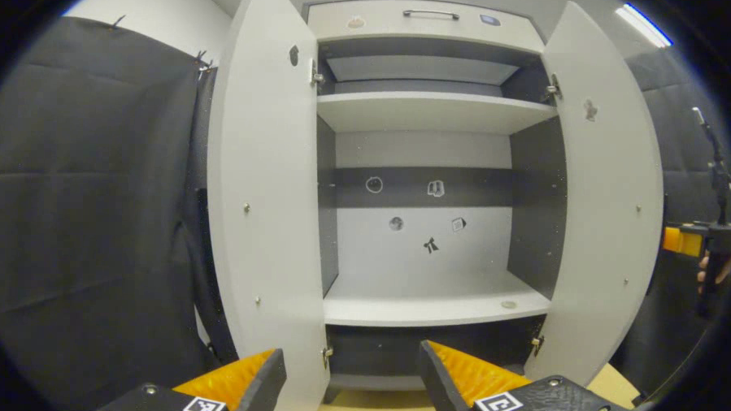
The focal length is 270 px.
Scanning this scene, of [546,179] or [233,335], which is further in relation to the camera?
[546,179]

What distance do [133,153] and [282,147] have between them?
0.792 meters

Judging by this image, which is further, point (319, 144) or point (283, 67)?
point (319, 144)

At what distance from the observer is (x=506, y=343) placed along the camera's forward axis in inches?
21.85

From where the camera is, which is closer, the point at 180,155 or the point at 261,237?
the point at 261,237

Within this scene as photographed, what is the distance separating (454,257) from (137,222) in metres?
1.037

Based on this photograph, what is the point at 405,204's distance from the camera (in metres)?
0.718

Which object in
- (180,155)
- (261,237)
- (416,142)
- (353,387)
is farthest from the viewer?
(180,155)

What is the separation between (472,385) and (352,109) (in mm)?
562

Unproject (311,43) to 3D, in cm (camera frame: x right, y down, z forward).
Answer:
(-9.2, -35.3, 39.7)

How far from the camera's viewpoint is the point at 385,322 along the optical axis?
17.26 inches

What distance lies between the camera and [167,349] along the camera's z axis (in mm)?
610

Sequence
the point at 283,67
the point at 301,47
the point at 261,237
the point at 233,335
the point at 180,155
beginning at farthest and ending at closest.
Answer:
the point at 180,155, the point at 301,47, the point at 283,67, the point at 261,237, the point at 233,335

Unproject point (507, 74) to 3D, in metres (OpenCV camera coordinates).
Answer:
(0.405, -0.420, 0.561)

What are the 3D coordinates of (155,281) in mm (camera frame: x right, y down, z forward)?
(-736, 297, 659)

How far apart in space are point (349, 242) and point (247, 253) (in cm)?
52.5

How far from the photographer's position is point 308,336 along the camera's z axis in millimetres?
360

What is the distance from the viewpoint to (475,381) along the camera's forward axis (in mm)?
87

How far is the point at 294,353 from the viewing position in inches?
11.70

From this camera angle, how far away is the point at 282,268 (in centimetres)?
28.7

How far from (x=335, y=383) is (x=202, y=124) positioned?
1149mm

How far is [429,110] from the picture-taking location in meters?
0.533

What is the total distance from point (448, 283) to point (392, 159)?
41.4 centimetres
